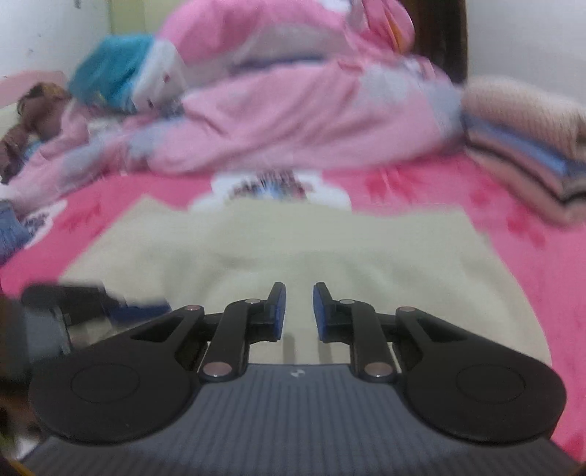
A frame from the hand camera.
Tell me the distance between the point at (368, 354) and the point at (518, 168). [metres] No need to be exact. About 0.47 meters.
hey which is further back, the point at (368, 354) or the point at (408, 59) The point at (408, 59).
Compute the depth difference, the point at (230, 164) minus the point at (518, 168). [metres] No need to be exact. About 0.15 meters.
Say which is nearer to the lens: the point at (203, 250) or the point at (192, 112). The point at (203, 250).
the camera and the point at (441, 158) less than 0.3 meters apart? No.
Taking depth into account, what's the distance between the point at (441, 158) and the point at (192, 112) in metres? No need to be exact. About 0.57 meters.
What's the straight distance from the point at (408, 59) over to the point at (230, 164) in metres? No need to be exact. About 0.58 meters.
